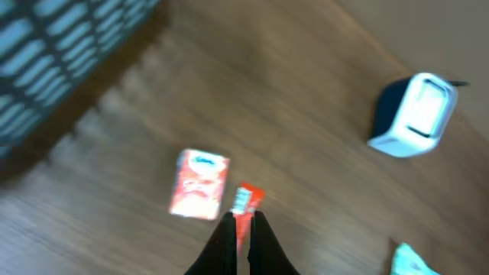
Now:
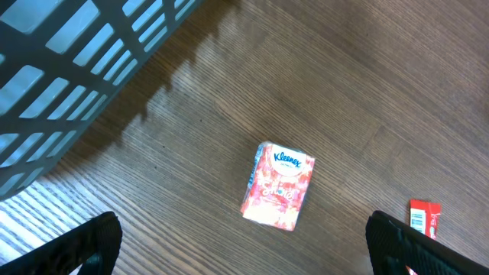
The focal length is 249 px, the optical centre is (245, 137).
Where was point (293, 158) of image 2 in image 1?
[209, 160]
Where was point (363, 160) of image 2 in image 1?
[268, 159]
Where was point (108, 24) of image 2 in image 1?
[47, 55]
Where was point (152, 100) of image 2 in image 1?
[82, 120]
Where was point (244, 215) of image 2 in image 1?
[171, 211]
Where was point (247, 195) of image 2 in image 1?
[172, 194]
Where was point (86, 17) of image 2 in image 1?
[31, 50]
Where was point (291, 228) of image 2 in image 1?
[212, 217]
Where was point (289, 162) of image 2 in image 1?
[207, 163]
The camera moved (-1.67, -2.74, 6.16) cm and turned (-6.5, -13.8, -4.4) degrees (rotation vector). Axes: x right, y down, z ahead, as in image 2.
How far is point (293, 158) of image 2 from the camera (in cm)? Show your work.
Same point in image 1: (209, 160)
Lens distortion: small
Without the rotation = (209, 160) rotated by (6.5, 13.8, 4.4) degrees = (269, 131)
Shift in y = 131 − 158 = -27 px
Pixels from centre = 131 − 137 = -6 px
Depth = (focal length × move down − pixels from centre × move ahead) ÷ shift = (249 × (-2.74) − (-6) × 6.16) ÷ (-27) = (-682.26 − (-36.96)) ÷ (-27) = -645.3 ÷ (-27) = 23.9 cm
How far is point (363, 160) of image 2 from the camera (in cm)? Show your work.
Same point in image 1: (268, 159)
Lens distortion: small
Without the rotation = (268, 159) rotated by (6.5, 13.8, 4.4) degrees = (330, 135)
Shift in x = 330 − 363 = -33 px
Pixels from centre = 330 − 245 = 85 px
Depth = (focal length × move right − pixels from centre × move ahead) ÷ shift = (249 × (-1.67) − 85 × 6.16) ÷ (-33) = (-415.83 − 523.6) ÷ (-33) = -939.43 ÷ (-33) = 28.5 cm
